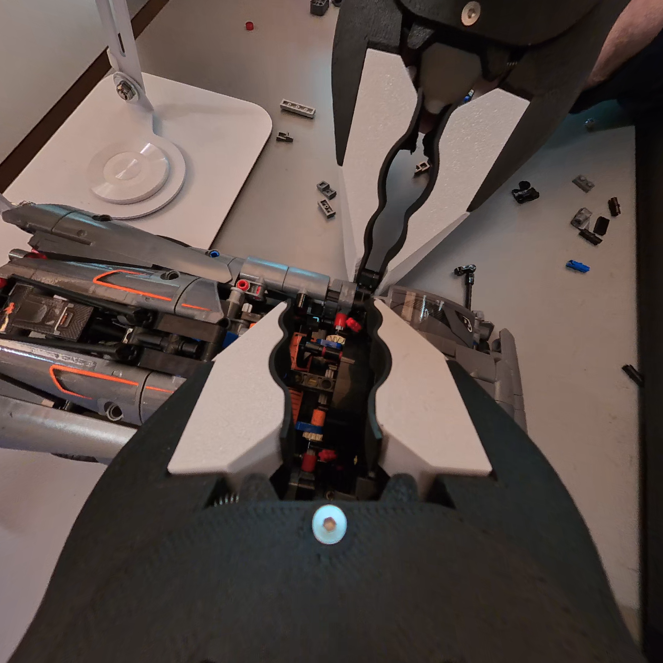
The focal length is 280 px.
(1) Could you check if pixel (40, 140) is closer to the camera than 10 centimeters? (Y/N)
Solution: N.
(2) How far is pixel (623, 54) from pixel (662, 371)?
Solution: 19.9 centimeters.
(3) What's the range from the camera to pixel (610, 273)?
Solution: 22.1 centimeters.
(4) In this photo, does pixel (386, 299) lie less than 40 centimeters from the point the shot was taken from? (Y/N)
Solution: Y.
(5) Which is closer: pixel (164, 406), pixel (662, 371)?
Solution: Pixel (164, 406).
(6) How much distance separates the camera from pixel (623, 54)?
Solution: 16.6 centimeters.
